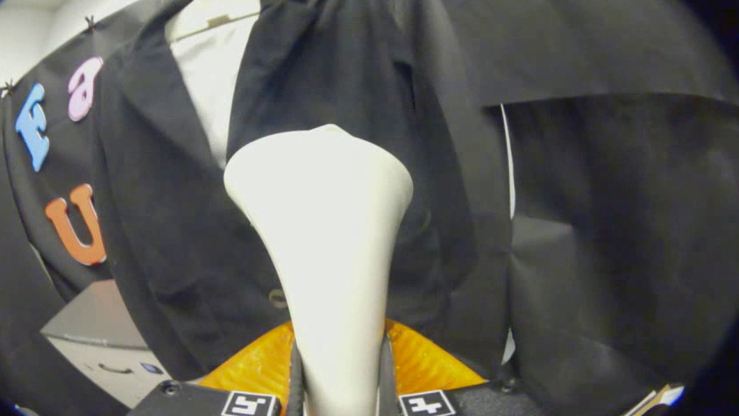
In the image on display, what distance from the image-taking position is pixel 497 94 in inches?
24.41

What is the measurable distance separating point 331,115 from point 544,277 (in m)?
0.835

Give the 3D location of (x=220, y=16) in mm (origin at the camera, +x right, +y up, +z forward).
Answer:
(-175, 271, 234)

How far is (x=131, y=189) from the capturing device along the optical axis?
0.759ft

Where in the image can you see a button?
[278, 296]

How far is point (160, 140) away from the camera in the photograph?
225 millimetres

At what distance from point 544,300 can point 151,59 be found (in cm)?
111.2

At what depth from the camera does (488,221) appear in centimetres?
82.8

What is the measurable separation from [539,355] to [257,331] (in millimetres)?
1019

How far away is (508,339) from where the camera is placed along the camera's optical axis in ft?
3.064

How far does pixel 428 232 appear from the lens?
29.5 cm

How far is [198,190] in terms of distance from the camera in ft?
0.783

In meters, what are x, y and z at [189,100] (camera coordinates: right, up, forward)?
(-0.184, 0.128, 0.233)

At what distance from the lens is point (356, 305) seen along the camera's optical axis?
0.112 metres

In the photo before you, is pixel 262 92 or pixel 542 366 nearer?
pixel 262 92

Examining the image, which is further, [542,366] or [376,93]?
[542,366]

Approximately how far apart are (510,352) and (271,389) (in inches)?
49.64

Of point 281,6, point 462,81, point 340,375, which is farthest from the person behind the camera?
point 462,81
